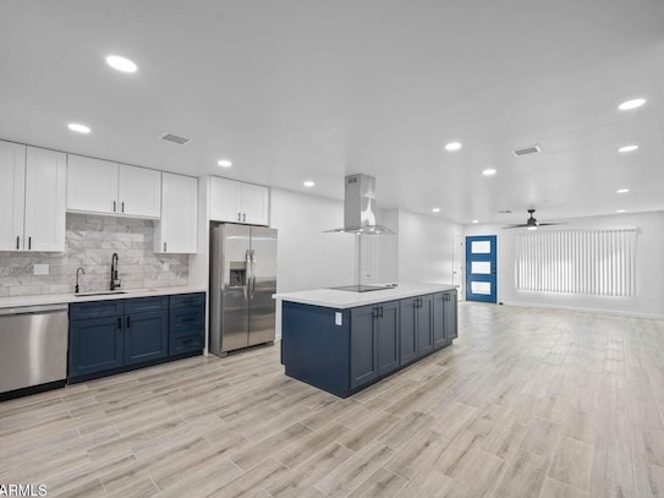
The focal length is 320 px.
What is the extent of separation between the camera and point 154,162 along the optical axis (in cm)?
409

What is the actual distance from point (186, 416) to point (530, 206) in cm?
681

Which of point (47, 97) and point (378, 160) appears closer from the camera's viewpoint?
point (47, 97)

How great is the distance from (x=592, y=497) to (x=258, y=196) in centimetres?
491

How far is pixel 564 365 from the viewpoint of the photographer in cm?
395

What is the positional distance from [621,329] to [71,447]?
824 centimetres

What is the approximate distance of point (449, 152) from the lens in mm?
3421

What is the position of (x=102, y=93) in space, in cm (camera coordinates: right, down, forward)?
(-162, -110, 239)

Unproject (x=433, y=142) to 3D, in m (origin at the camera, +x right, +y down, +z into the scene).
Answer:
(1.02, -1.06, 3.14)

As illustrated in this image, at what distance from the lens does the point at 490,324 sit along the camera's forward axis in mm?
6407

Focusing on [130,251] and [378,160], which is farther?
[130,251]

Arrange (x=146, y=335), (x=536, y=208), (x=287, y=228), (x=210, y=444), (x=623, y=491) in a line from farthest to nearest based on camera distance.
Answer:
(x=536, y=208)
(x=287, y=228)
(x=146, y=335)
(x=210, y=444)
(x=623, y=491)

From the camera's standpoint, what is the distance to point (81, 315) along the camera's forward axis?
141 inches

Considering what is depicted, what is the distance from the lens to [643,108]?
229 centimetres

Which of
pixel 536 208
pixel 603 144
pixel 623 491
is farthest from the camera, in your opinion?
pixel 536 208

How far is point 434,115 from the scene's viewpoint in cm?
256

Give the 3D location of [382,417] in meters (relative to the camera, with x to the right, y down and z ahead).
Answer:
(0.44, 1.46, 2.73)

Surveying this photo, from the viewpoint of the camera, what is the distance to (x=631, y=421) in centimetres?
254

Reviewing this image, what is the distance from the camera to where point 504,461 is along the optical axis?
209cm

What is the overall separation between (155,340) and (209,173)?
2.29m

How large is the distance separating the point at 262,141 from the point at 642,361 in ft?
18.3

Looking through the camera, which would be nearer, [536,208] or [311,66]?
[311,66]

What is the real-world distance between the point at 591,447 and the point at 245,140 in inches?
153
